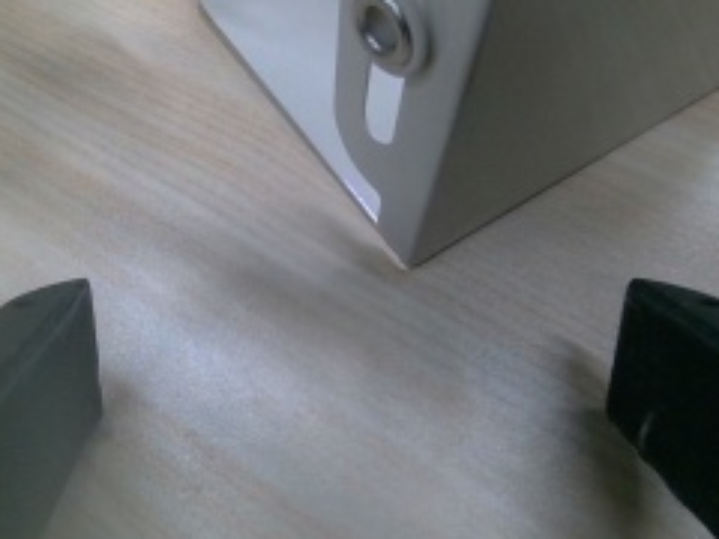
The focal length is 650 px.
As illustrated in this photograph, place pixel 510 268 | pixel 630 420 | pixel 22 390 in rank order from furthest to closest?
1. pixel 510 268
2. pixel 630 420
3. pixel 22 390

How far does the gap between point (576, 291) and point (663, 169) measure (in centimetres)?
3.4

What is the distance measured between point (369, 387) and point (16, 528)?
56mm

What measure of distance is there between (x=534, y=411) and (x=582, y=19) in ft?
0.190

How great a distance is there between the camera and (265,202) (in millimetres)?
121

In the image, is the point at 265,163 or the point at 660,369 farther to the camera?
the point at 265,163

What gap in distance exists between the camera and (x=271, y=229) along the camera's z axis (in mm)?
119

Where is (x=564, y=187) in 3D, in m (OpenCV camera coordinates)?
(0.038, -0.016, 0.128)

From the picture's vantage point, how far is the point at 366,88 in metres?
0.092

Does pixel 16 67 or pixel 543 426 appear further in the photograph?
pixel 16 67

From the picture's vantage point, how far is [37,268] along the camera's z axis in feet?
0.365

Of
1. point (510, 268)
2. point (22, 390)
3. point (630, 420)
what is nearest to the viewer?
point (22, 390)

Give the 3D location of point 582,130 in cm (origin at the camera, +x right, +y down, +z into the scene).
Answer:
(3.7, -2.3, 11.3)

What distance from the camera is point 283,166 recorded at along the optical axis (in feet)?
0.412

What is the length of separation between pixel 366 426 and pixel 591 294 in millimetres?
46

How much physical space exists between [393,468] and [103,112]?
9.0cm

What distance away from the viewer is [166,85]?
134 millimetres

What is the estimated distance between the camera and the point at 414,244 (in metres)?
0.109

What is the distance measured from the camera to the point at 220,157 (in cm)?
12.6

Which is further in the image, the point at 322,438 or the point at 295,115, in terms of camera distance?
the point at 295,115

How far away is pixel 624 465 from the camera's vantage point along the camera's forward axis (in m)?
0.103

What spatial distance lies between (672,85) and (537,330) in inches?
2.04

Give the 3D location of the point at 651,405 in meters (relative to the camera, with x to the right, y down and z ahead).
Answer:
(0.036, 0.017, 0.085)
